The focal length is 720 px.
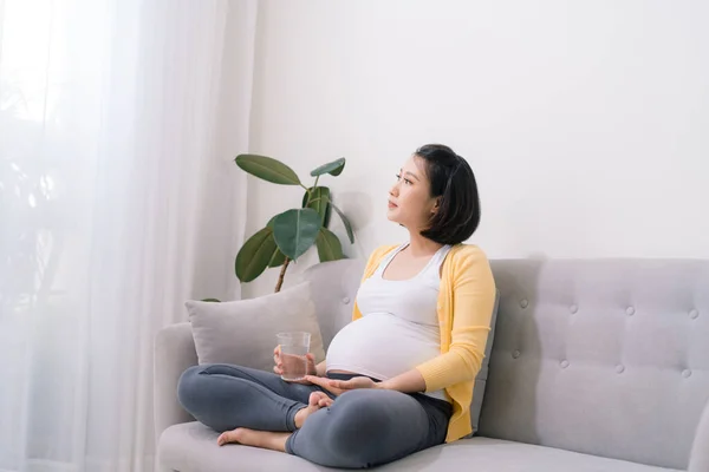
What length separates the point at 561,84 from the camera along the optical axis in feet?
7.13

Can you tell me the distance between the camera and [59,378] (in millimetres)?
2449

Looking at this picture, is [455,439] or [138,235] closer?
[455,439]

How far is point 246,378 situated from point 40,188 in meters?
1.12

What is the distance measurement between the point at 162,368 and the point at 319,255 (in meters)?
0.85

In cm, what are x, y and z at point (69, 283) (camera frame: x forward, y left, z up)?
(247, 97, -16)

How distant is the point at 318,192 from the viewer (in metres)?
2.79

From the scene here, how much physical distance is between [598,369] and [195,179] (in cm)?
173

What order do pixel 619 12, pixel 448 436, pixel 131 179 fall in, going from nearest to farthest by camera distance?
pixel 448 436 → pixel 619 12 → pixel 131 179

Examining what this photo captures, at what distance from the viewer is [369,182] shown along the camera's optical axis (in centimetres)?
269

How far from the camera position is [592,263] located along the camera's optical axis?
1.85 metres

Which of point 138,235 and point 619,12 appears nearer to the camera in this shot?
point 619,12

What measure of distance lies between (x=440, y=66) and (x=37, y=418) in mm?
1801

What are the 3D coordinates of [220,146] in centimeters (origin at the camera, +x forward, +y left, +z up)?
(305, 57, 38)

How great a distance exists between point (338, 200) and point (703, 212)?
4.42 ft

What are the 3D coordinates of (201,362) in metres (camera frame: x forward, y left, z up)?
(1.93, 0.41, -0.34)

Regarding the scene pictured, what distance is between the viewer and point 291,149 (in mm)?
3008

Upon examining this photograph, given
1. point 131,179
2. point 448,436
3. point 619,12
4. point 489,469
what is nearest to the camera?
point 489,469

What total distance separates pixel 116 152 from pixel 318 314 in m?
0.98

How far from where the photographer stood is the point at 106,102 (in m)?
2.56

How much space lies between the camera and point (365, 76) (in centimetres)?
274

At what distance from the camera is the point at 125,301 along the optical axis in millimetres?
2604
